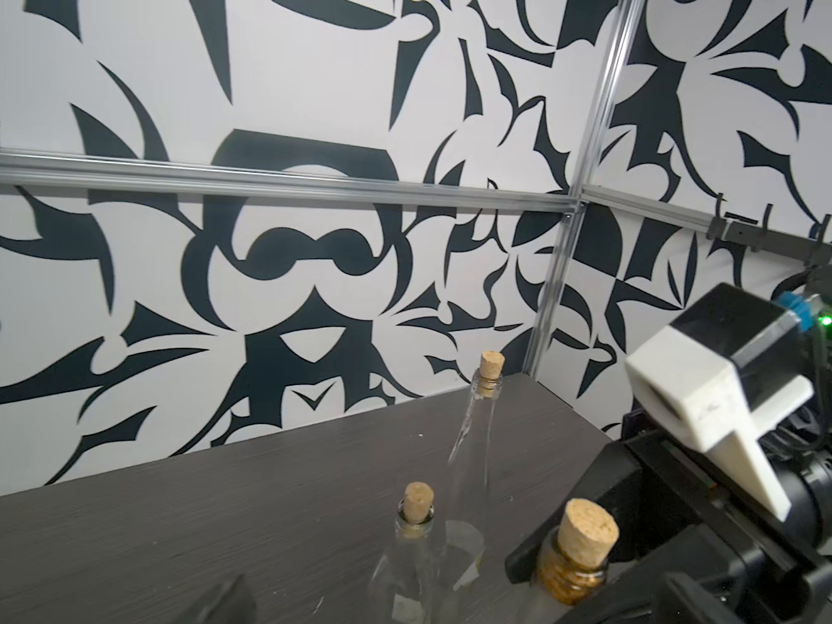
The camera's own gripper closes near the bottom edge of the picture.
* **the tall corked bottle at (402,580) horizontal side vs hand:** left
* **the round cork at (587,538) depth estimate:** 0.17m
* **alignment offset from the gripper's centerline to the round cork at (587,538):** right 0.06m, then down 0.04m
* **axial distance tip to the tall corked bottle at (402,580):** 0.16m
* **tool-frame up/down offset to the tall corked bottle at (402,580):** down 0.21m
